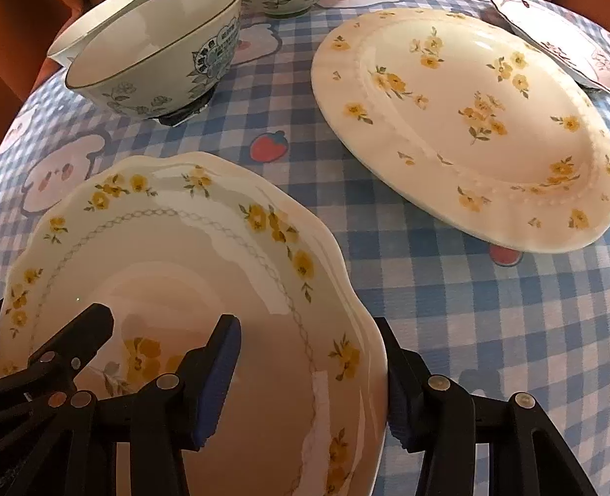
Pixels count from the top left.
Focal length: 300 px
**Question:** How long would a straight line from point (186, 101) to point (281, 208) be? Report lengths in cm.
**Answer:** roughly 11.2 cm

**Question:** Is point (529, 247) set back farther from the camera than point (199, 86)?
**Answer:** nope

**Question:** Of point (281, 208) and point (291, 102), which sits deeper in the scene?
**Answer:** point (291, 102)

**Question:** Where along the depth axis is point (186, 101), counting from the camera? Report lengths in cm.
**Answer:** roughly 16.1 cm

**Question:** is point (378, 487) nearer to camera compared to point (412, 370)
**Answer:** nope

